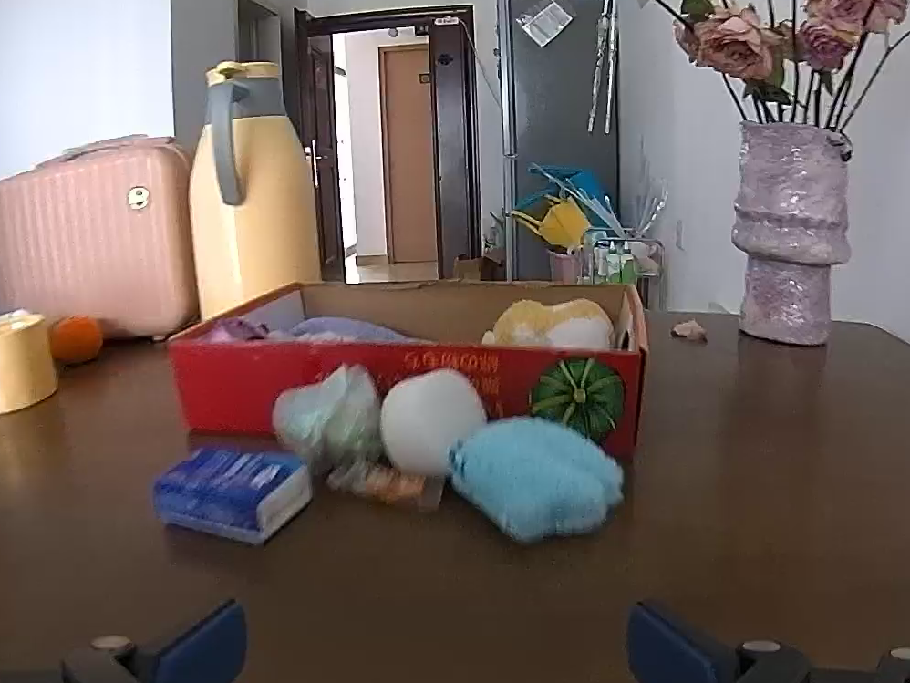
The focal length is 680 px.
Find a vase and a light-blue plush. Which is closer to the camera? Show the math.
Vase: at (791, 227), depth ≈ 61.8 cm
Light-blue plush: at (532, 474), depth ≈ 33.7 cm
Comparison: 33.7 < 61.8
Closer: light-blue plush
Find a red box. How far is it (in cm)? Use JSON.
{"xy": [228, 384], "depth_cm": 46.1}
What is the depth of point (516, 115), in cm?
297.4
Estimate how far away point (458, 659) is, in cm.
25.9
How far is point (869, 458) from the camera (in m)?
0.404
